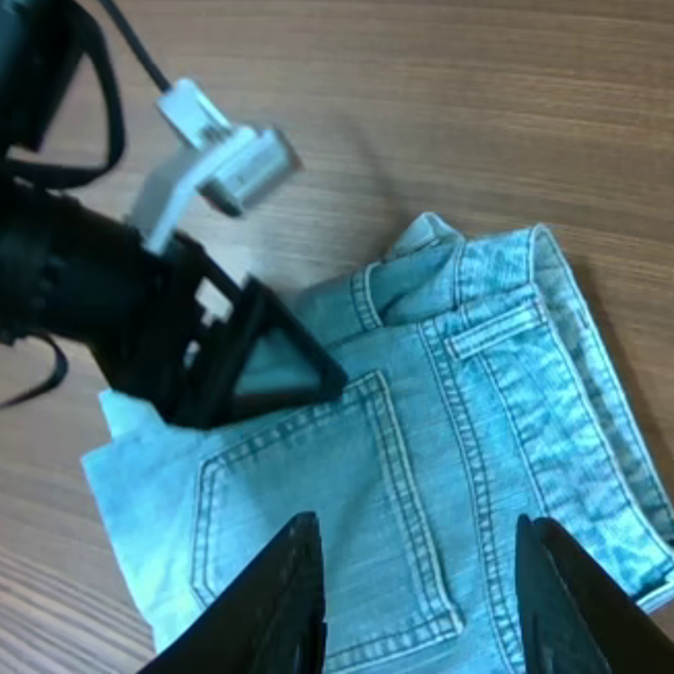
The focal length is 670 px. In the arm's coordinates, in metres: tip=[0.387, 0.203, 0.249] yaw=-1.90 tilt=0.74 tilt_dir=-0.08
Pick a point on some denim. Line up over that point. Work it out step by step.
Denim: pixel (475, 433)
Where the gripper would land: (550, 512)
Gap right in the picture ≈ -0.033 m
Gap up in the picture ≈ 0.037 m
Picture right, in the arm's axes = (cos(yaw), sin(yaw)) = (cos(-1.90), sin(-1.90)) = (-0.323, -0.946)
Picture up, in the arm's axes = (-sin(yaw), cos(yaw)) = (0.946, -0.323)
Move = gap right × picture right + gap up × picture up = -0.033 × (-0.323, -0.946) + 0.037 × (0.946, -0.323) = (0.046, 0.019) m
Goal = tip + move = (0.387, 0.203) + (0.046, 0.019) = (0.433, 0.222) m
Distance to move = √(0.046² + 0.019²) = 0.050 m
Already lined up (within 0.02 m)? 0.050 ≥ 0.02, so no
